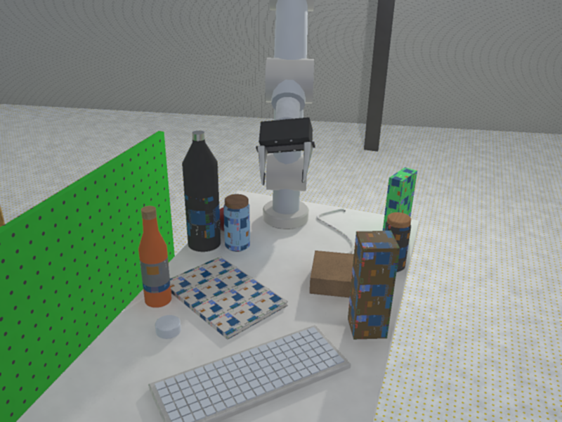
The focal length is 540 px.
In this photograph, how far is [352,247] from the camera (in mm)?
1422

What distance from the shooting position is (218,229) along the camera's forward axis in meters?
1.406

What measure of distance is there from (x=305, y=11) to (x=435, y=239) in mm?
1816

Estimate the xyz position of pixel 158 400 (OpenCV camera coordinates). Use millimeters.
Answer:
(-215, 332, 945)

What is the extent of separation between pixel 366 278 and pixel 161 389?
430 millimetres

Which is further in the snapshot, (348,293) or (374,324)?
(348,293)

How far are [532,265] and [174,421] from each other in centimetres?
223.6

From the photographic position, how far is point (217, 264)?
1.333 meters

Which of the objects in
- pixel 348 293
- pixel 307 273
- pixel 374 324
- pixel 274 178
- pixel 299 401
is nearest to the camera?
pixel 299 401

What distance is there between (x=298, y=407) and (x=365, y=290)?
0.255 meters

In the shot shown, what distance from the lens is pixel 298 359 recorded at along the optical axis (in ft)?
3.399

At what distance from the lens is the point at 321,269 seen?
1.260 m

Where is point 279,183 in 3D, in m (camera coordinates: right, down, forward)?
(-0.005, -0.074, 1.468)

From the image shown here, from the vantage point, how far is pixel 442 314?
2.286 meters

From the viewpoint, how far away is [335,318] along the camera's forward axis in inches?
46.26

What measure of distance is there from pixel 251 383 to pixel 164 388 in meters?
0.155

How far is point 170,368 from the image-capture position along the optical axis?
1.033 m

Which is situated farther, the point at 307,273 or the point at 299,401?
the point at 307,273

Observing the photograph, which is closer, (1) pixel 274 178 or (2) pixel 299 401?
(2) pixel 299 401

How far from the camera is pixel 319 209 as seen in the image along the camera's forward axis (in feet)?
5.342

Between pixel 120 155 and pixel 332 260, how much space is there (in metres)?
0.702

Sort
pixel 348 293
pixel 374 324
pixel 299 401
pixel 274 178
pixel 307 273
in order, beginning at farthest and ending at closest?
pixel 274 178
pixel 307 273
pixel 348 293
pixel 374 324
pixel 299 401

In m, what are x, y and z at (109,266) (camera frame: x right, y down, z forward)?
(-0.500, 0.161, 1.570)
